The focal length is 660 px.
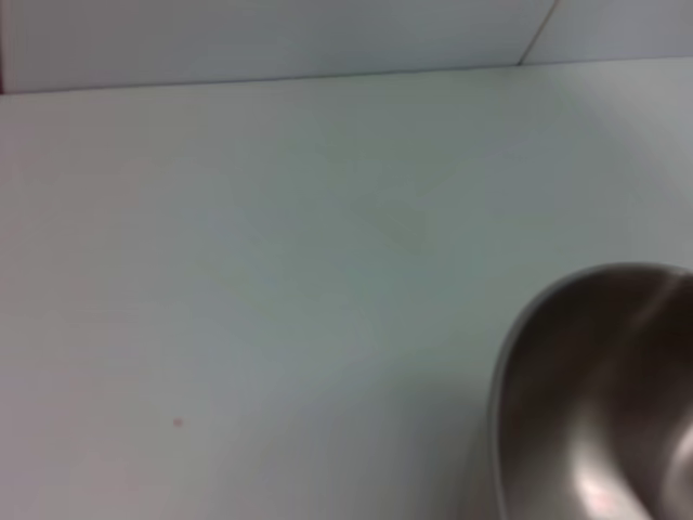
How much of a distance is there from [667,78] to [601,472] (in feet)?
1.550

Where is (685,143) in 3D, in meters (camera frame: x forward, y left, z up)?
(0.553, -0.288, 0.099)

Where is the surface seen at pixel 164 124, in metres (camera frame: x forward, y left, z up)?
(0.370, 0.098, 0.078)

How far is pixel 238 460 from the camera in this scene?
25.7 centimetres

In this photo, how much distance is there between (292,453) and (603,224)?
10.98 inches

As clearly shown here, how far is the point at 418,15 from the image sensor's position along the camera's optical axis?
0.451 meters

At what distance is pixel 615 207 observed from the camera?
457mm

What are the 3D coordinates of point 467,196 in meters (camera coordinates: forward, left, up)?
(0.414, -0.080, 0.042)

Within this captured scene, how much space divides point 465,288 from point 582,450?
0.102 metres

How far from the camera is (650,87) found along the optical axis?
0.606 m

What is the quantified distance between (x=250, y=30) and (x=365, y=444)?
9.86 inches

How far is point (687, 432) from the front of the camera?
29.3cm

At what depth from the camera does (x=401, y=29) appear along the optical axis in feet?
1.484

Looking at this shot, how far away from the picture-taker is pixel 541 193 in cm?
44.1

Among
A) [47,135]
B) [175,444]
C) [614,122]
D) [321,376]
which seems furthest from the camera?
[614,122]

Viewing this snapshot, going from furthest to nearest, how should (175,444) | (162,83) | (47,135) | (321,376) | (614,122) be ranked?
(614,122) → (162,83) → (47,135) → (321,376) → (175,444)

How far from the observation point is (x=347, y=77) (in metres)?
0.460

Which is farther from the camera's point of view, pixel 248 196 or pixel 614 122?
pixel 614 122

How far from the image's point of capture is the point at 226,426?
0.265 metres

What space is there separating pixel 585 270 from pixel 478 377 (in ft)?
0.418

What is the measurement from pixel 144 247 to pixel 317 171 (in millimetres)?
118

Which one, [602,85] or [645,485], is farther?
[602,85]

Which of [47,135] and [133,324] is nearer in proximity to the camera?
[133,324]
